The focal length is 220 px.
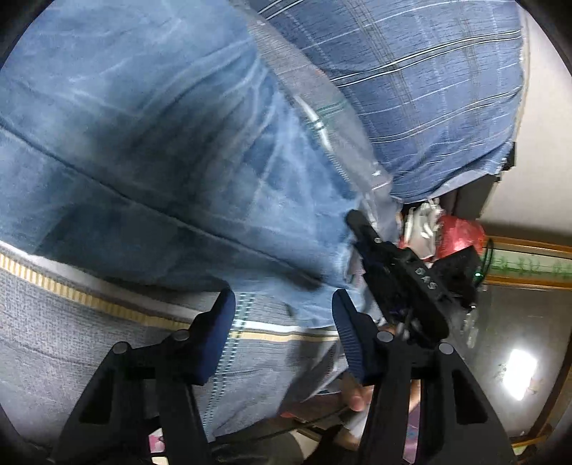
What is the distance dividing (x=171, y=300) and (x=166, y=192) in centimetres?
6.1

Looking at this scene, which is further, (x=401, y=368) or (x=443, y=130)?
(x=443, y=130)

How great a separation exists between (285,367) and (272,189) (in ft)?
0.580

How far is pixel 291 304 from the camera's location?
0.186 meters

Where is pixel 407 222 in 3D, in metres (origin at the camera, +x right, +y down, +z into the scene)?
(0.384, -0.043, 0.603)

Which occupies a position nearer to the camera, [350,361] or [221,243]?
[350,361]

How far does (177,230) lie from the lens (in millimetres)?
108

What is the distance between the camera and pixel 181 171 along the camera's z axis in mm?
101

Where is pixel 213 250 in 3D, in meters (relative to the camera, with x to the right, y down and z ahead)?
(-0.042, 0.008, 0.125)

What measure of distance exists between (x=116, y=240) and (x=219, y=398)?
0.143 metres

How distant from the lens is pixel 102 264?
8.0 centimetres

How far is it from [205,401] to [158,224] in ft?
0.448

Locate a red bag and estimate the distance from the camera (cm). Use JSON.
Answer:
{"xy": [462, 236], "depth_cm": 51.7}

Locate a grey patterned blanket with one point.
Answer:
(71,340)

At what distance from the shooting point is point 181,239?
0.110m

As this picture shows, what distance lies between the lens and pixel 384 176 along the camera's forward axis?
416 millimetres

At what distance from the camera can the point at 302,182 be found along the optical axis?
0.177 m

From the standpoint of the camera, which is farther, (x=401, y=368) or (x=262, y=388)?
(x=262, y=388)

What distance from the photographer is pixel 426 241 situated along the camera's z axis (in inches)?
22.20
